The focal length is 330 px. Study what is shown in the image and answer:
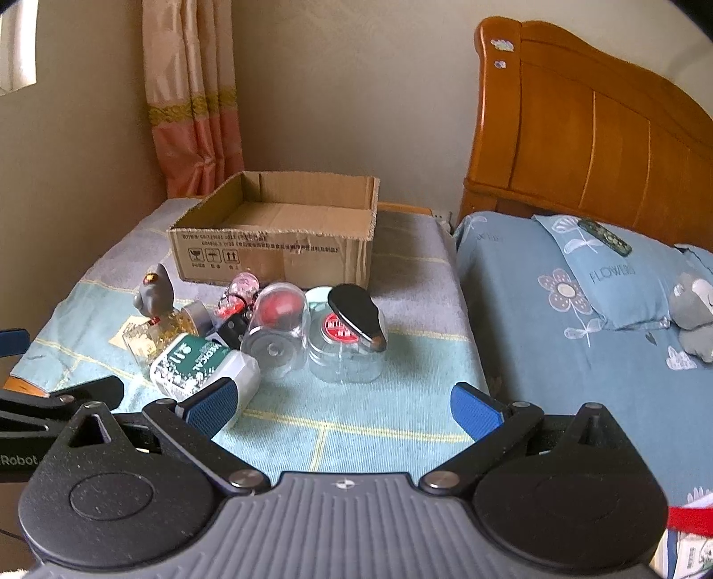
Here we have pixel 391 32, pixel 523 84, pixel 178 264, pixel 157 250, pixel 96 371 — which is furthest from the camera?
pixel 391 32

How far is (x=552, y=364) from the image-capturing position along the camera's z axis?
0.461 metres

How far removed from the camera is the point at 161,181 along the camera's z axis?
2.716 feet

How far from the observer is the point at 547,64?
2.030ft

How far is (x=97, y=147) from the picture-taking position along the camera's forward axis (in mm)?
550

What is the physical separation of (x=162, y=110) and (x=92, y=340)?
0.642 meters

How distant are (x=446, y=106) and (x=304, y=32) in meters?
0.504

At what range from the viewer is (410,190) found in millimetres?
1073

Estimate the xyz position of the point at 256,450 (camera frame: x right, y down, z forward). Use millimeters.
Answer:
(-72, 118, 244)

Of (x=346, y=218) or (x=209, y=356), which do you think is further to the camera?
(x=346, y=218)

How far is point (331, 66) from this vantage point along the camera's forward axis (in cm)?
83.3

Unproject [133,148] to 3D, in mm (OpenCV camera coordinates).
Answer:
(-555, -413, 672)

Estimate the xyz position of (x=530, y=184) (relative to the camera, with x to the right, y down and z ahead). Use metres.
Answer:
(0.529, -0.343, 0.791)

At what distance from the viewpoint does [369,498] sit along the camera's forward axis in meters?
0.052

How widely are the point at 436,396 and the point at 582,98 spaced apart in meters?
0.978

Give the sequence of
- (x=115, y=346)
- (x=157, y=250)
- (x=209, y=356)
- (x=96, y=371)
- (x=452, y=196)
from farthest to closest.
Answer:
(x=452, y=196) > (x=157, y=250) > (x=115, y=346) > (x=96, y=371) > (x=209, y=356)

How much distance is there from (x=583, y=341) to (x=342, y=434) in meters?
0.500

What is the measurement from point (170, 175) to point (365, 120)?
2.028 ft

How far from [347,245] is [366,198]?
245mm

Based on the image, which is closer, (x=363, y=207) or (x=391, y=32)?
(x=363, y=207)

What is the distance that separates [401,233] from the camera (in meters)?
0.531

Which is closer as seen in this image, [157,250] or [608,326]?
[157,250]

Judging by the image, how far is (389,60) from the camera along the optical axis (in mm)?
799
